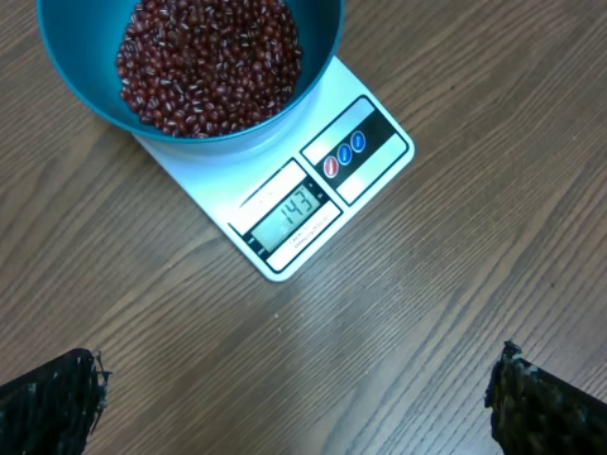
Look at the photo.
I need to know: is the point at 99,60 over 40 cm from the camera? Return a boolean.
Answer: false
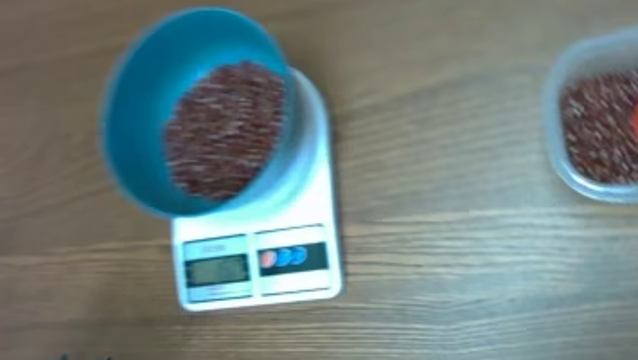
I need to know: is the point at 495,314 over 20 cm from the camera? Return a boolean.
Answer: true
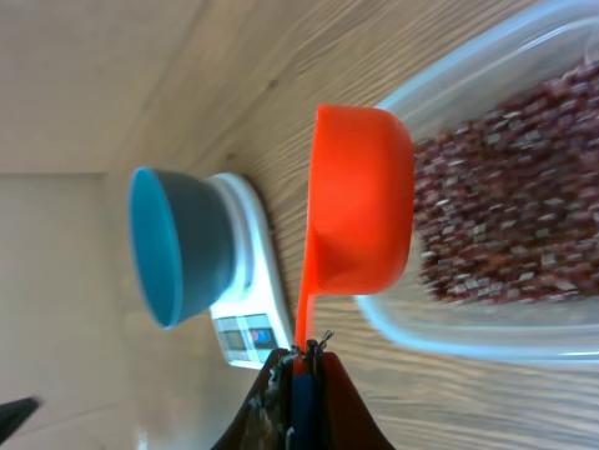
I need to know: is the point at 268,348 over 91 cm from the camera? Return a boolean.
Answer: false
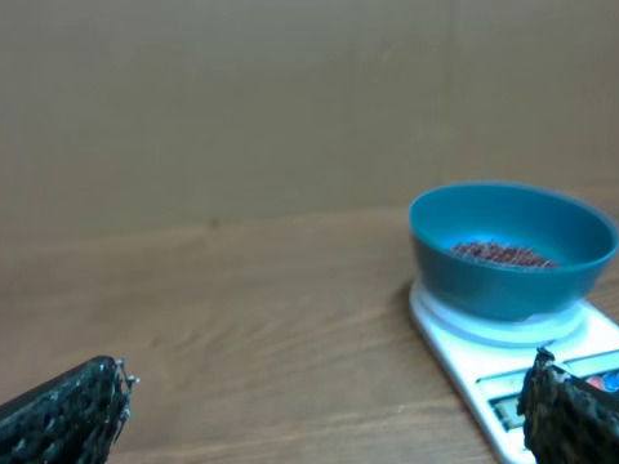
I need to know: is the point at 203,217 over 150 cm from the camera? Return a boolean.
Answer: false
